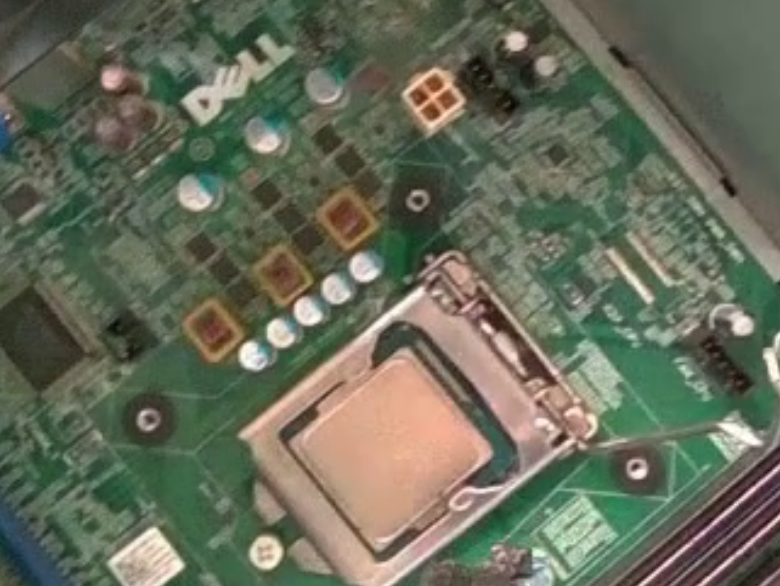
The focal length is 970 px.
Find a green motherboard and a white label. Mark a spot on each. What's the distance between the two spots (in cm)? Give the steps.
Green motherboard: pixel (334, 110), depth ≈ 21.3 cm
White label: pixel (147, 565), depth ≈ 20.6 cm
Offset in the image plane ≈ 10.6 cm
Depth offset = 21.3 − 20.6 = 0.7 cm
Distance = √(offset in the image plane² + depth offset²) = √(10.6² + 0.7²) = 10.6 cm
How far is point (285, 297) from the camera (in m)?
0.20
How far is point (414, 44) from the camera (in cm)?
21.4
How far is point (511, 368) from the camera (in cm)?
20.7
